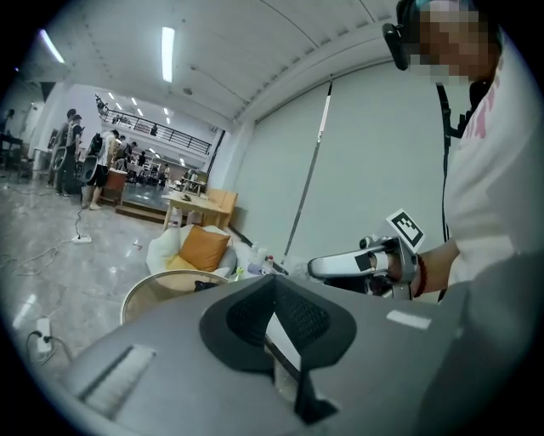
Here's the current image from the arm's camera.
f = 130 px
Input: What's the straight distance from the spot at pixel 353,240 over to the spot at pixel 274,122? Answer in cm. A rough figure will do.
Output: 196 centimetres
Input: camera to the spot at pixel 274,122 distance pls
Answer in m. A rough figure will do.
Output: 1.74 metres
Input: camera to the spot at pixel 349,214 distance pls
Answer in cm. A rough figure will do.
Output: 72 centimetres
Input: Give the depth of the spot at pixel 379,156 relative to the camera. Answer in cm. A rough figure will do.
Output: 61 centimetres
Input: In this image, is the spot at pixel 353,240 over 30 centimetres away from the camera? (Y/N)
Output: Y
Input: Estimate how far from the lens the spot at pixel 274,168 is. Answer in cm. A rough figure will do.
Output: 143 centimetres
